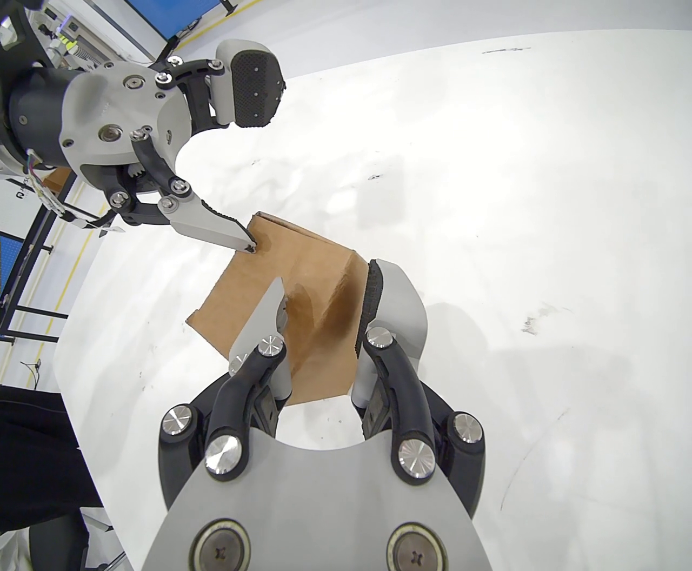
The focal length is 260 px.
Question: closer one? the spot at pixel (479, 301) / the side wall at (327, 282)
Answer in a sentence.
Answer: When the spot at pixel (479, 301) and the side wall at (327, 282) are compared by distance to the camera, the closer is the side wall at (327, 282).

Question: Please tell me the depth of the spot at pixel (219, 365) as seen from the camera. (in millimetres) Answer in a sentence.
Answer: Relative to the camera, the spot at pixel (219, 365) sits at a depth of 250 millimetres.

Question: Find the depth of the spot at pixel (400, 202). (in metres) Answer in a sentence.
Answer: The z-distance from the camera to the spot at pixel (400, 202) is 0.202 metres.

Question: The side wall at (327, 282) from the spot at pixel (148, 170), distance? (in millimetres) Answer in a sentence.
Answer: Between the side wall at (327, 282) and the spot at pixel (148, 170), the distance is 111 millimetres.

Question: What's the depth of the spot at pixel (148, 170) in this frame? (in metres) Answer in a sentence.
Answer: The z-distance from the camera to the spot at pixel (148, 170) is 0.134 metres.

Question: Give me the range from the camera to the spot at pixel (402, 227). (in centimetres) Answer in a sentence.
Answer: In this image, the depth of the spot at pixel (402, 227) is roughly 19.6 centimetres.

